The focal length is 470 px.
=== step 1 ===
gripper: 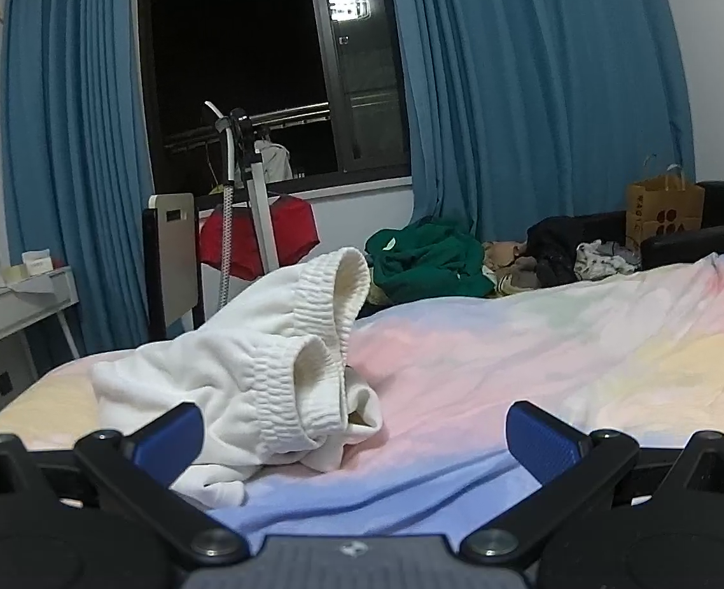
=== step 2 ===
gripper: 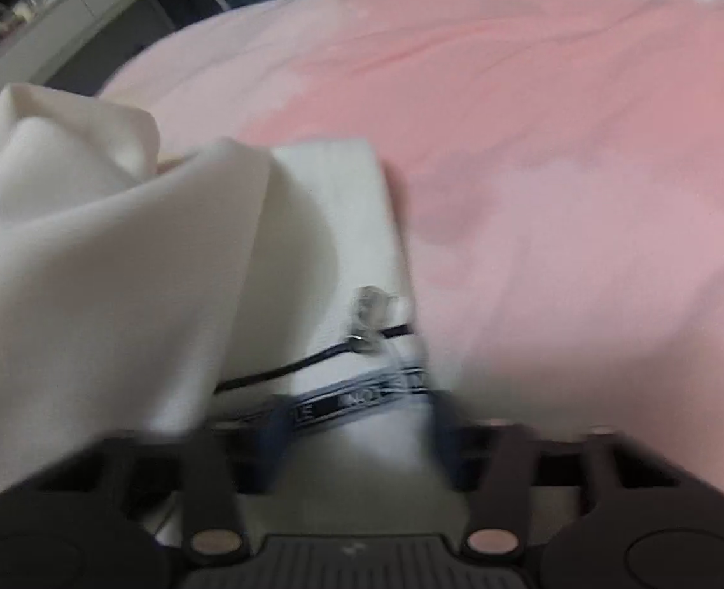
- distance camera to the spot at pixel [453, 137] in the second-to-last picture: 1.75 m
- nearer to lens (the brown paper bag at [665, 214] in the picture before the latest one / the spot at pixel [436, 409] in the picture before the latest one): the spot at pixel [436, 409] in the picture before the latest one
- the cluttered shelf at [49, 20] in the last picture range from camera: 0.89 m
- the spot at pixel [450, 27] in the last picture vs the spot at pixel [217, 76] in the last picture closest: the spot at pixel [450, 27] in the last picture
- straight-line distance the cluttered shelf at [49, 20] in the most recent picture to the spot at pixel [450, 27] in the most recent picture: 1.20 m
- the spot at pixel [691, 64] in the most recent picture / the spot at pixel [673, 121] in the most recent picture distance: 0.06 m
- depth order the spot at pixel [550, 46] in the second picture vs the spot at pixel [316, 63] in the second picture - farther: the spot at pixel [316, 63] in the second picture
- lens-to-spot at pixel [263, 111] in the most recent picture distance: 0.30 m
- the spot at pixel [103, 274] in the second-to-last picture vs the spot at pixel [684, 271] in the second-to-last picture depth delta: 1.16 m
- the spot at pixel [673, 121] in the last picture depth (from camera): 0.20 m
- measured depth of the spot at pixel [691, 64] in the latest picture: 0.21 m
